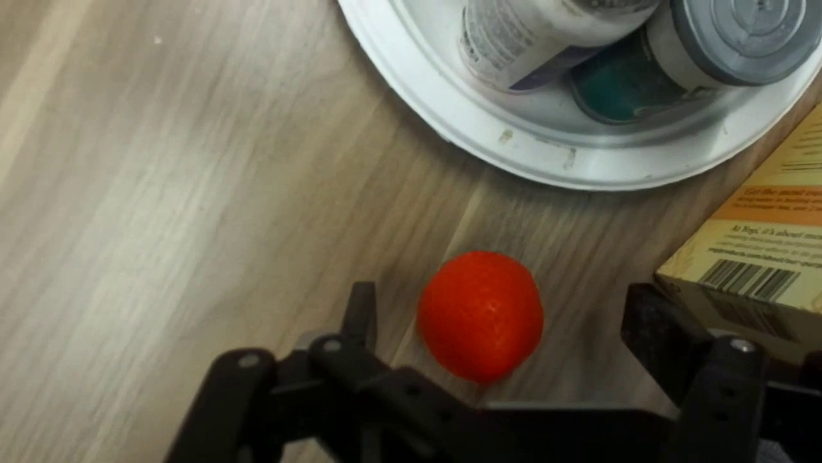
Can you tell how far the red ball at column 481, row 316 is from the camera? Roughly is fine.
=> about 0.15 metres
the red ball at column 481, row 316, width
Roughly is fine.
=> about 0.04 metres
